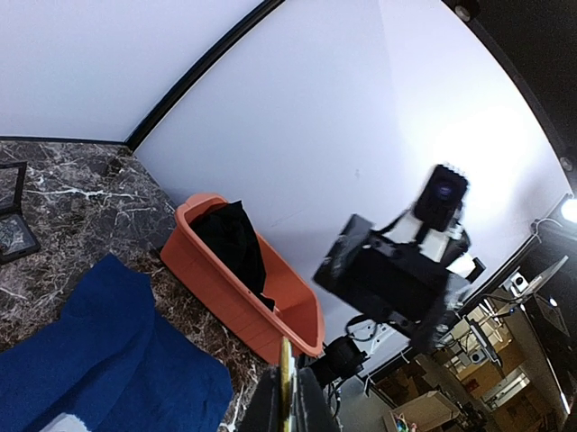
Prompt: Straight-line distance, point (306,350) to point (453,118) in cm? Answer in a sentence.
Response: My estimate is 67.9 cm.

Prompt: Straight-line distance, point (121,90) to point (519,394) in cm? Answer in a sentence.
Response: My estimate is 610.8 cm.

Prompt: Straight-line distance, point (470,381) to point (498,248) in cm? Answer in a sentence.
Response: My estimate is 511.0 cm.

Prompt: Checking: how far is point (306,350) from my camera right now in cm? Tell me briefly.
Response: Close to 50.4 cm.

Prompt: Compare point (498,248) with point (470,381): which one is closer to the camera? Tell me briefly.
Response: Point (498,248), it seems.

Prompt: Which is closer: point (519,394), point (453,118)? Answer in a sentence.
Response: Pretty sure it's point (453,118).

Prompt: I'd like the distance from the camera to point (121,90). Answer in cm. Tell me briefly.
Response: Close to 60.2 cm.

